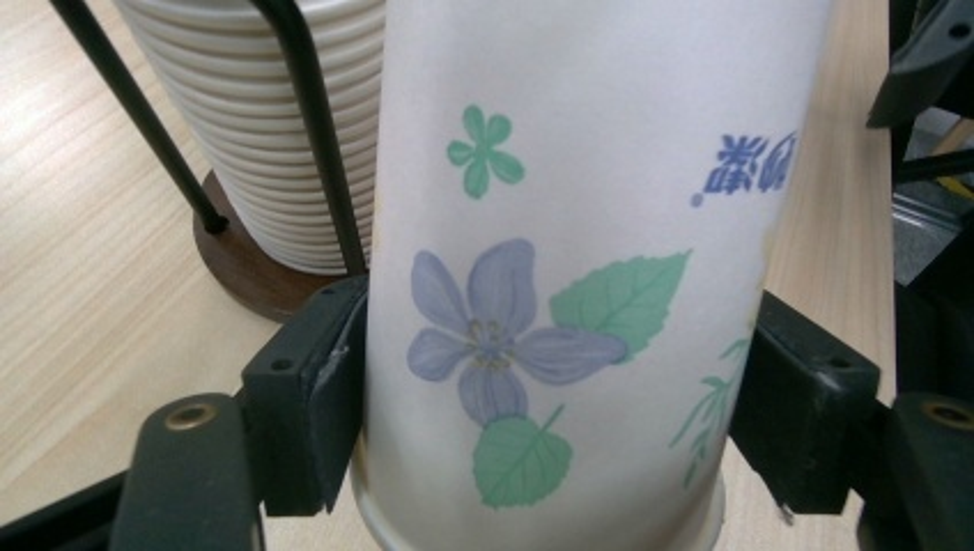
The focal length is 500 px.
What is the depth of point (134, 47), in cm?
25.2
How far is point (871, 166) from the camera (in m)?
0.27
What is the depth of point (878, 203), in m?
0.26
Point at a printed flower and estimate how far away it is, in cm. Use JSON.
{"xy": [481, 338], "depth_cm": 5.6}
